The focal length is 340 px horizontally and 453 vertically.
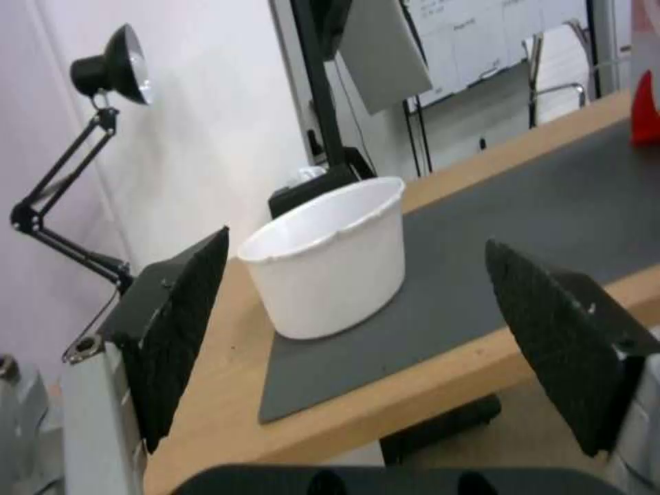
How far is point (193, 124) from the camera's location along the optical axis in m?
0.860

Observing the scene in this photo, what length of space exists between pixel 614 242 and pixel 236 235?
79.9cm

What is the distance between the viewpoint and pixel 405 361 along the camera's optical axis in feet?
1.034

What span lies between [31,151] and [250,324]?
0.747 m

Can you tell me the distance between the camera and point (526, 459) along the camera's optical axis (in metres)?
1.073

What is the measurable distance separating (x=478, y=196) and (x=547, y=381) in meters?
0.545

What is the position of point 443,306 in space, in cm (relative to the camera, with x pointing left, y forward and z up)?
(-12.4, 36.3, -4.8)

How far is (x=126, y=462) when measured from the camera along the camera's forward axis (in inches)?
2.29

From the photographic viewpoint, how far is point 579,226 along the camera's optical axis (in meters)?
0.390

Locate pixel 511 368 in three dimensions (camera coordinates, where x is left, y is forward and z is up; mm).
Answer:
(-155, 282, -78)

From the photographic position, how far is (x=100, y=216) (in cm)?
85.5

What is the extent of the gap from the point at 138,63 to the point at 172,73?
0.411ft

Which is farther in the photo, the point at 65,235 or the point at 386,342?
the point at 65,235

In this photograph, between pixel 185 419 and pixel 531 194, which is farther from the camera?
pixel 531 194

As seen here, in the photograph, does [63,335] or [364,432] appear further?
[63,335]

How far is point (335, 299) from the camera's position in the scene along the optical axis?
37.5 cm

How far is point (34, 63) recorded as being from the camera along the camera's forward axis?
795mm
